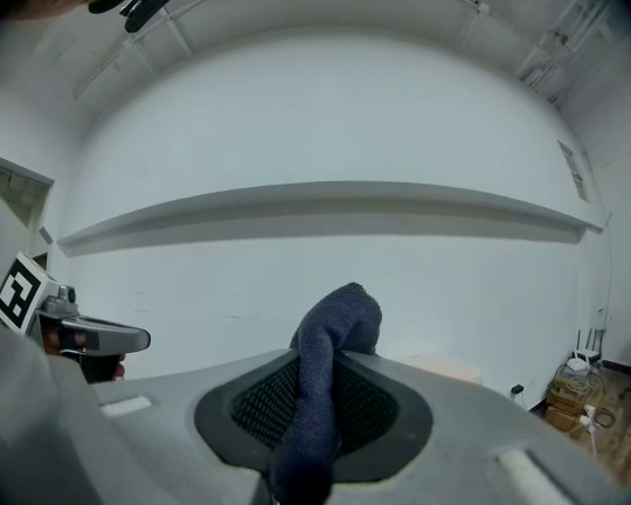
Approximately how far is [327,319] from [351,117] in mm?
816

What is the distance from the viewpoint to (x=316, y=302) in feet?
2.252

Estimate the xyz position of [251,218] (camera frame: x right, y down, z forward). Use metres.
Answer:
(-0.283, -0.155, 0.758)

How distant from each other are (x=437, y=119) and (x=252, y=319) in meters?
1.229

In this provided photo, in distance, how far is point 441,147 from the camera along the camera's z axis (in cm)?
58.7

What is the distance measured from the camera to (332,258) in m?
0.708

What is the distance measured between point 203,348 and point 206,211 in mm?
657

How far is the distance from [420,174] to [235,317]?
939mm

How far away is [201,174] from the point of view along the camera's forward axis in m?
0.633

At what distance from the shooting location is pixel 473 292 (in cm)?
63.8

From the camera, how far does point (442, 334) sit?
0.623m

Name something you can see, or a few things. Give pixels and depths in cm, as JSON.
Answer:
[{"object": "cloth", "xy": [325, 365], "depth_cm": 8.9}]

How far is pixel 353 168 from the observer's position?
0.589 metres

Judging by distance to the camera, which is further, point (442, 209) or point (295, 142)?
point (442, 209)

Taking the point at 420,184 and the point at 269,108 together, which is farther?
the point at 269,108

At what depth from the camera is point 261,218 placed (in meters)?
0.755

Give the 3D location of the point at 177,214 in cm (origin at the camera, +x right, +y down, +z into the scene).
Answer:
(-69.7, -20.0, 75.6)
